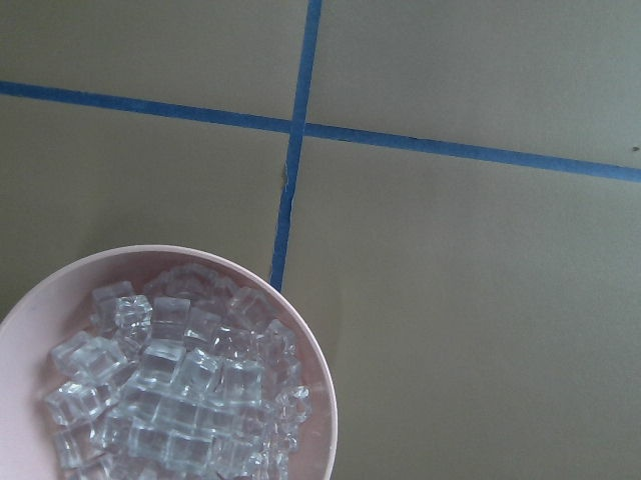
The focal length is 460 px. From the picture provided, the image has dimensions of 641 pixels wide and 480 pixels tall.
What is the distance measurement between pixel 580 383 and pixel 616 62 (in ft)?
0.825

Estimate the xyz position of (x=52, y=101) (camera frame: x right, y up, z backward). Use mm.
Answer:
(-203, 104, -349)

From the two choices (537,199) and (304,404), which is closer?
(304,404)

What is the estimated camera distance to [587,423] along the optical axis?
0.359m

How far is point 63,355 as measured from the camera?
11.75 inches

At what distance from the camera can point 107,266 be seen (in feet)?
0.889

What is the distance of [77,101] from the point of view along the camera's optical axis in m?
0.349

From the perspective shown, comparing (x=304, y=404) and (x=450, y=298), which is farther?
(x=450, y=298)

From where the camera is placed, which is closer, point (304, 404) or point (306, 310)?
point (304, 404)

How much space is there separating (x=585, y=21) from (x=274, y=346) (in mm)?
341

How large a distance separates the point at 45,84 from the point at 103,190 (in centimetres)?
9.2

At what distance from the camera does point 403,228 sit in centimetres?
35.5

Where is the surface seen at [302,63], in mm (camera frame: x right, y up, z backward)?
(-14, 134, -353)

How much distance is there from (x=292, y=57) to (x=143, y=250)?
0.627 feet

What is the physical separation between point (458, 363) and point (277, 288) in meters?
0.150

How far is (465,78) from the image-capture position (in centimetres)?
35.6

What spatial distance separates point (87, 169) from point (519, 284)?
0.341 metres

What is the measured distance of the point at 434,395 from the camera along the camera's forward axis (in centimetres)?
35.6

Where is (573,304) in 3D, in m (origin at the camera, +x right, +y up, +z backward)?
(0.195, -0.051, -0.359)

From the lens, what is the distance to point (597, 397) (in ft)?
1.178

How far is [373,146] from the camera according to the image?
13.94 inches
